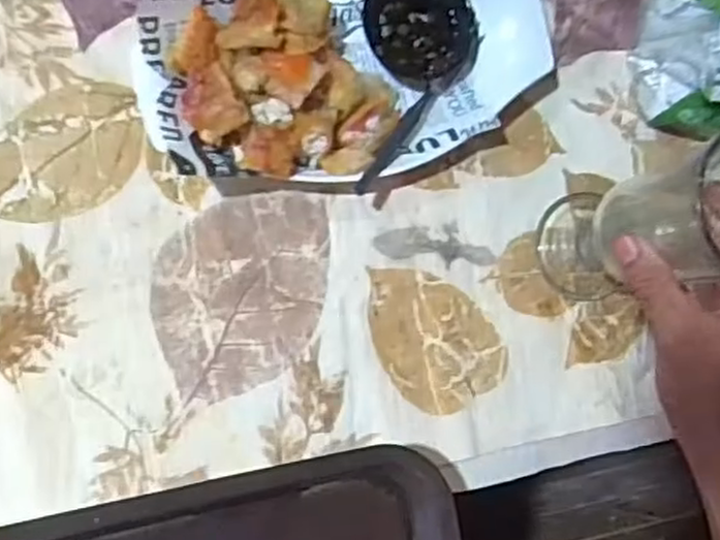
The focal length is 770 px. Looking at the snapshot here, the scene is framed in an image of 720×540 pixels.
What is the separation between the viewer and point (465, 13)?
467 mm

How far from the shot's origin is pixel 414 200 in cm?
47.3

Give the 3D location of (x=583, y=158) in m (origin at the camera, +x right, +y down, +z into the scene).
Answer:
(0.138, -0.068, 0.507)

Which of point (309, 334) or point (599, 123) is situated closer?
point (309, 334)

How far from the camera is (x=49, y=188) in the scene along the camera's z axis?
407 mm

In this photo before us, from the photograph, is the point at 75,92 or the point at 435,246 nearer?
the point at 75,92

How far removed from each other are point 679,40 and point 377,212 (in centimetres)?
20.8

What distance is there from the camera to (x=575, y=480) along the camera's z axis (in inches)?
33.77

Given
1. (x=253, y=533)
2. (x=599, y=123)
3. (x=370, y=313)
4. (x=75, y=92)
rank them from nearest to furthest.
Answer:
(x=253, y=533) → (x=75, y=92) → (x=370, y=313) → (x=599, y=123)

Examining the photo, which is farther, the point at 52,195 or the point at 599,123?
the point at 599,123

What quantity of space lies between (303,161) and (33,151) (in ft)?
0.482

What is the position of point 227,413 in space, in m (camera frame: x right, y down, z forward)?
(-0.076, 0.082, 0.427)

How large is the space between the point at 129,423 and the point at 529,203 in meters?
0.276

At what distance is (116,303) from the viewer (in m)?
0.415

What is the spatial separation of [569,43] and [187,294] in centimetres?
28.5

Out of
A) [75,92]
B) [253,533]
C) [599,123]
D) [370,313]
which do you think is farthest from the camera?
[599,123]

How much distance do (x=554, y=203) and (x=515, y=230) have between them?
3.3 cm

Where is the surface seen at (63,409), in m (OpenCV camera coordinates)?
(-0.161, 0.076, 0.399)

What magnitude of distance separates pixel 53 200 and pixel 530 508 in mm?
644

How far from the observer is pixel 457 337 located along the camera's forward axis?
1.550 feet

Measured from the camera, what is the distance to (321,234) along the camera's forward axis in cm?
45.4

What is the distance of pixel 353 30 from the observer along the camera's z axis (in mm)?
461

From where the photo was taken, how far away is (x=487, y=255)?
0.484 meters
